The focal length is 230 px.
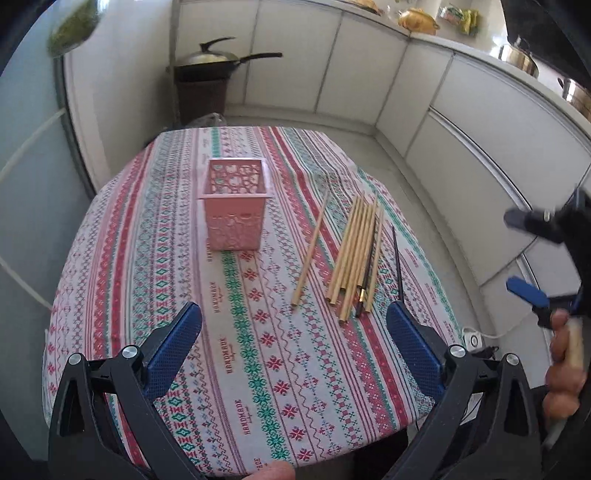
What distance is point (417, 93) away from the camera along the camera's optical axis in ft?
2.76

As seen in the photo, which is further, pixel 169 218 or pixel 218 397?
pixel 169 218

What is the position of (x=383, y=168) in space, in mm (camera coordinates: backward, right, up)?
(-1097, 469, 386)

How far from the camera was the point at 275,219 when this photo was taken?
35.4 centimetres

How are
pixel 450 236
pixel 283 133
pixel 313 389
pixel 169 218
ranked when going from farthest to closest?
pixel 450 236, pixel 283 133, pixel 169 218, pixel 313 389

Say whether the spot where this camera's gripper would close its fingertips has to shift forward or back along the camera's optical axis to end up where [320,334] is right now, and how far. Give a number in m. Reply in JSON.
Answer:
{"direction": "forward", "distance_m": 0.124}

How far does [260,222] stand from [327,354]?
0.574 ft

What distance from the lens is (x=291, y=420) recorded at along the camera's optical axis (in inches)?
7.29

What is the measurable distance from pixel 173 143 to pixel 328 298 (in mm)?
472

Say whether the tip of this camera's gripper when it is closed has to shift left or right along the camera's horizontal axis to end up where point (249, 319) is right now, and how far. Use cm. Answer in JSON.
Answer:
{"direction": "left", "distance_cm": 5.3}

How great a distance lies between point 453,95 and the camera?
0.63 meters

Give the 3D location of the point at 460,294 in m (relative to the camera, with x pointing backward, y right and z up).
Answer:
(-0.678, 0.627, -0.201)

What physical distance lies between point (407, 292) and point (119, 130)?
0.90 meters

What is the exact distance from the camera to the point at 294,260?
0.32 m

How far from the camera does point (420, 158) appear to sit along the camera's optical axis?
0.91 m

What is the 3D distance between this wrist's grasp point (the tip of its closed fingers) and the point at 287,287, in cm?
15.9

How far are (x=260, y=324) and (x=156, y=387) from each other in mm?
195

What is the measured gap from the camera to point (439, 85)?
0.69m

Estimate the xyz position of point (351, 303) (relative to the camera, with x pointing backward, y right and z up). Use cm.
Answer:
(-28.3, 7.3, -8.1)

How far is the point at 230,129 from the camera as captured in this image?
501mm

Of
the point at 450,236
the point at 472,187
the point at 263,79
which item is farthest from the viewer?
the point at 263,79

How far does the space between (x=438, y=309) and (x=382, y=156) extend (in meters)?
1.10

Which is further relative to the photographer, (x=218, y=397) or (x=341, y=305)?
(x=341, y=305)

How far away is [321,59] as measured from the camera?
0.90 metres

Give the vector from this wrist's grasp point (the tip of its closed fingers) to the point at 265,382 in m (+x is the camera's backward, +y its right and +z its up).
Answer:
(-0.078, -0.032, -0.116)

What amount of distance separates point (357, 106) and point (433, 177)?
0.65 m
